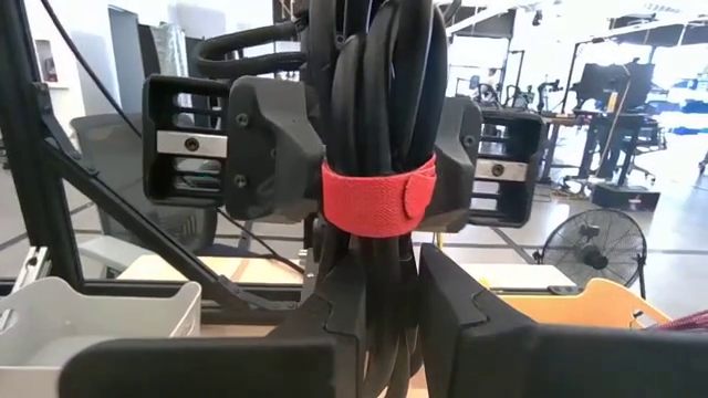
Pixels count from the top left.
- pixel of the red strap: (377, 198)
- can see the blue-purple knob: no
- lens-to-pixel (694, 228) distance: 322.2 centimetres
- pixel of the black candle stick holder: no black candle stick holder visible
